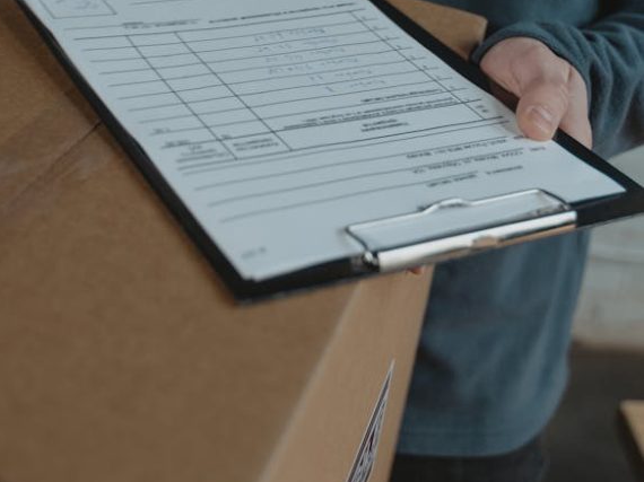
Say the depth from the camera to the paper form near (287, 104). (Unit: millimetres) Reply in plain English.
The distance between the lens and the paper form near (287, 104) is 816 millimetres.
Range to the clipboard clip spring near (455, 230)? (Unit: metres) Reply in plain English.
The clipboard clip spring near (455, 230) has a depth from the camera of 0.743 metres.
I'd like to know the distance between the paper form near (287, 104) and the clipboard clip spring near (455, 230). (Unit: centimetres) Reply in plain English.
The real-world distance between the paper form near (287, 104) and the clipboard clip spring near (455, 230) is approximately 12.2 centimetres.
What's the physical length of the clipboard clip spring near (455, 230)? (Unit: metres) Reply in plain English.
Lengthwise, the clipboard clip spring near (455, 230) comes in at around 0.101 metres.
